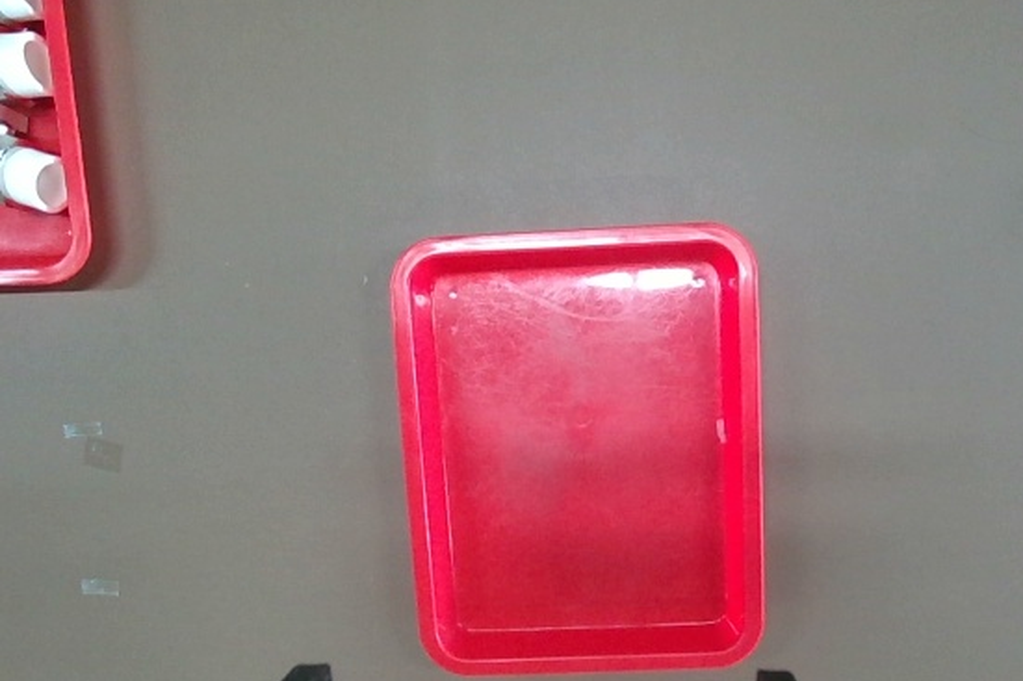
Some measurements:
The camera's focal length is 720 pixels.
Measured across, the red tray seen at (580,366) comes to 267 mm.
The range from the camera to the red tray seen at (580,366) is 556 mm.
